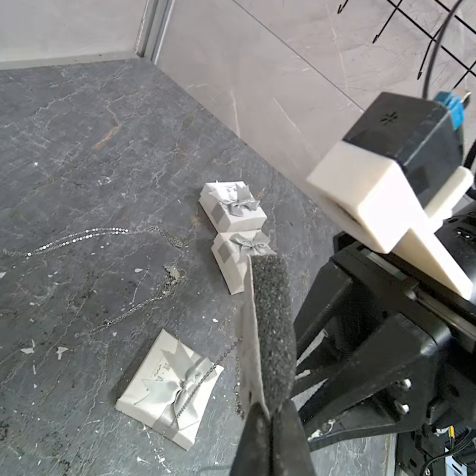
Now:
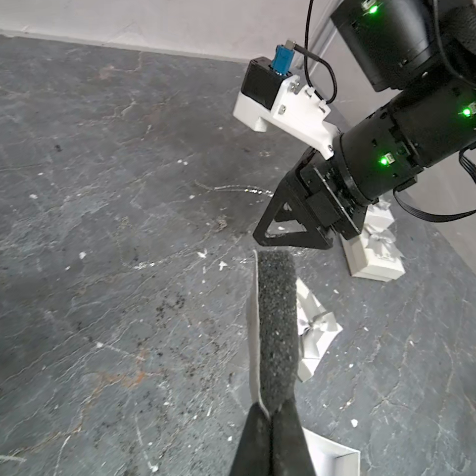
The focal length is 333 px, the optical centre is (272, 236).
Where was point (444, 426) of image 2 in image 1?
hidden
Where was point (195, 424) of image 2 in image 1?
out of view
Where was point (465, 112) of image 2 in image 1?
moved
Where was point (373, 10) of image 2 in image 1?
moved
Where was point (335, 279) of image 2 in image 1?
[212, 306]
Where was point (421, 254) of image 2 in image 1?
[302, 238]
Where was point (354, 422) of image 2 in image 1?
hidden
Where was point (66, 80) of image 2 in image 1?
out of view
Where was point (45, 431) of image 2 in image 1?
out of view
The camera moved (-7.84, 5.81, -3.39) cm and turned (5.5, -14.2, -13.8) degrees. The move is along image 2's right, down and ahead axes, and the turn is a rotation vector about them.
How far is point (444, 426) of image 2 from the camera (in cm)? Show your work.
In image 1: hidden, so can't triangulate
Depth: about 39.4 cm
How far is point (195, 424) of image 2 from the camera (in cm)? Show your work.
In image 1: out of view, so can't triangulate
Depth: about 26.4 cm
